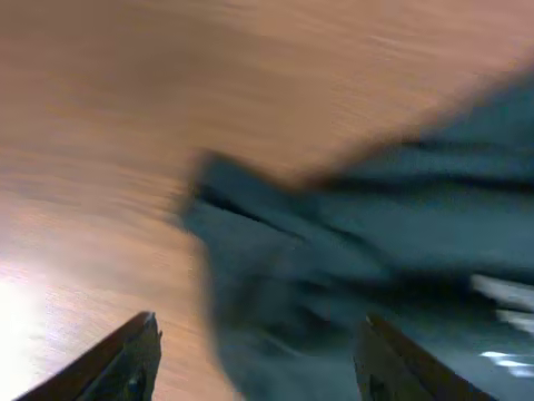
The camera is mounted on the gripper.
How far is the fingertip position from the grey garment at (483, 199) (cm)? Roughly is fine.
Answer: Roughly 23 cm.
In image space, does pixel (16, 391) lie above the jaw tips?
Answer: No.
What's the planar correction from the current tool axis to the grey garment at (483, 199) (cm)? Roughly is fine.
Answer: 16 cm to the right; 4 cm down.
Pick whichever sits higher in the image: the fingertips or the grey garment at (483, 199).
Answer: The grey garment at (483, 199).
